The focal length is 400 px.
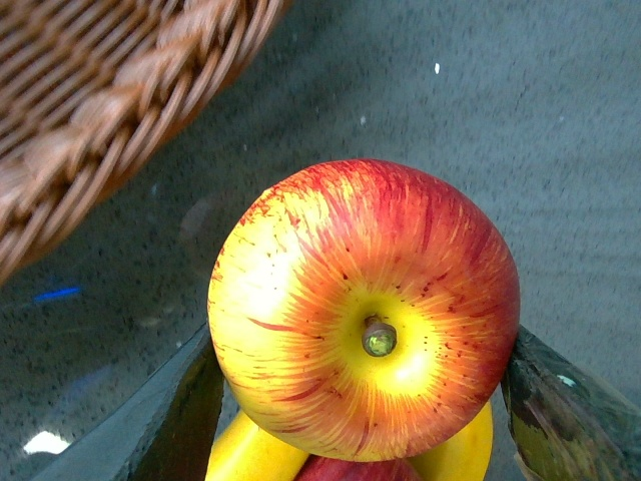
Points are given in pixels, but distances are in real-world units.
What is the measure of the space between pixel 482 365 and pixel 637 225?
326mm

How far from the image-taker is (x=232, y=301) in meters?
0.08

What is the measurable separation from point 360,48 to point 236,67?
0.12 metres

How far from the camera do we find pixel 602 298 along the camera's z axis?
1.013 ft

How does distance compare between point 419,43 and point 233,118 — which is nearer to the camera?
point 233,118

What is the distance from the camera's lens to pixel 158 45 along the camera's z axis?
153 mm

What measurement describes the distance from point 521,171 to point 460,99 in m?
0.07

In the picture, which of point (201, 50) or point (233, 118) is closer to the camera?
point (201, 50)

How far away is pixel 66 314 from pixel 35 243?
3.07 inches

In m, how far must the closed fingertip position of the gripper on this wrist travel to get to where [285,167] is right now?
0.12

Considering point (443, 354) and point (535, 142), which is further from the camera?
point (535, 142)

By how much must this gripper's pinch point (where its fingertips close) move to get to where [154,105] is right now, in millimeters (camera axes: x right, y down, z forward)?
(-57, -62, 14)

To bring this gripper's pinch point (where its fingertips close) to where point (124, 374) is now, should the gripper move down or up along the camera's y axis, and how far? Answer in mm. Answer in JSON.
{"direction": "down", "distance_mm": 38}

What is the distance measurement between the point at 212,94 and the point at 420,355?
0.10m

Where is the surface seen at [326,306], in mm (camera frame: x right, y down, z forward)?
(1, 11, 72)

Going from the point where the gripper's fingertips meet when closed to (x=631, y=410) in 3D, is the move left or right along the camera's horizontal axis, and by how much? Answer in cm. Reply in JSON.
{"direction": "right", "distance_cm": 4.5}

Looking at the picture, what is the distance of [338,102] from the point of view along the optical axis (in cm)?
21.3

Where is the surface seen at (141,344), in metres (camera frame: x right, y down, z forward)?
(-0.083, 0.045, 0.184)

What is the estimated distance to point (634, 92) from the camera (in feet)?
0.99

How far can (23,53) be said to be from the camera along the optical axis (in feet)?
0.48

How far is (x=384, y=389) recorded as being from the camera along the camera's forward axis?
7.9cm

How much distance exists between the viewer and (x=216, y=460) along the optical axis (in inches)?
6.91

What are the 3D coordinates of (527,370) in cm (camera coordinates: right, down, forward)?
(4.2, 2.5, 8.0)

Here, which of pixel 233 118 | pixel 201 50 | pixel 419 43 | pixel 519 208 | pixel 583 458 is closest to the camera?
pixel 583 458

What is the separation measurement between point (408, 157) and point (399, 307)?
17.1cm

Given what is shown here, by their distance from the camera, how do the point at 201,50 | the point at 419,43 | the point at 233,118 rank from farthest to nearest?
the point at 419,43, the point at 233,118, the point at 201,50

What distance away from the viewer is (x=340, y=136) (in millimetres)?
215
